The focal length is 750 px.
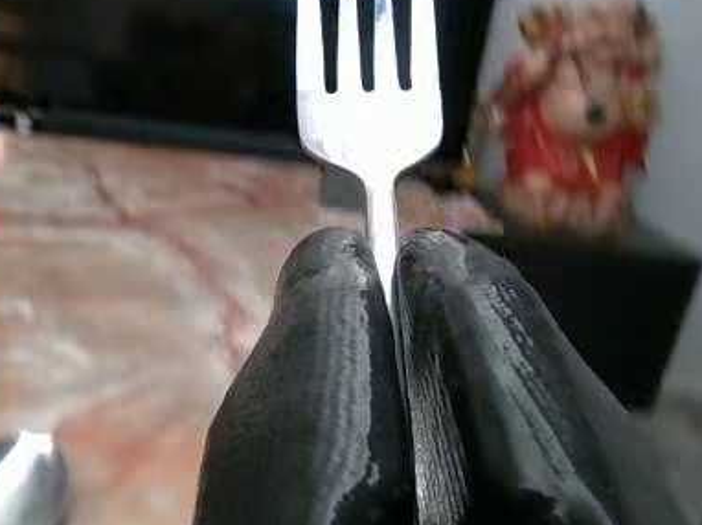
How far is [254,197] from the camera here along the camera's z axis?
0.72 metres

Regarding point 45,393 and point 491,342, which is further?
point 45,393

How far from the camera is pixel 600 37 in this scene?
1.52 meters

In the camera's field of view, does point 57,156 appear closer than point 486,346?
No

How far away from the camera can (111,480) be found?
0.28m

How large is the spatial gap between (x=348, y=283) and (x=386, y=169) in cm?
3.7

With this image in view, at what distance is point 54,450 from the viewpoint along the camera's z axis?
25.2 centimetres

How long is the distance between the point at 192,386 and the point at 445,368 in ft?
0.98

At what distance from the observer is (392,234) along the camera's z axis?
0.352 ft

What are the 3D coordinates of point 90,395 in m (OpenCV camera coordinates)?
(-0.120, 0.062, 0.330)

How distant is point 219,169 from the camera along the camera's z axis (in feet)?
2.72

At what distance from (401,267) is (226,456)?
36 millimetres

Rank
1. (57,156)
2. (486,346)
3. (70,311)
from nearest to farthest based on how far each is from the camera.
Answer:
(486,346) → (70,311) → (57,156)

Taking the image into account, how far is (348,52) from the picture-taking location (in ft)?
0.41

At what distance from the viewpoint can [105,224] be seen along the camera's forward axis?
0.57 m

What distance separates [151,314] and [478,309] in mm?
374

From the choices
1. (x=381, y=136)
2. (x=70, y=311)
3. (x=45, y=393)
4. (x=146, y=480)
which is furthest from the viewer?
(x=70, y=311)

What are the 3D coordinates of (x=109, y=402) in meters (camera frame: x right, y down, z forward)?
(-0.110, 0.064, 0.326)

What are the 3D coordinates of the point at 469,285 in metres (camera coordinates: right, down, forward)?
(0.012, 0.002, 0.078)

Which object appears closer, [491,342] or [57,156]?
[491,342]

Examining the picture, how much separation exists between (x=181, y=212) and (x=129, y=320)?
0.24 metres

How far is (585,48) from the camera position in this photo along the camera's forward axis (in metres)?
1.53
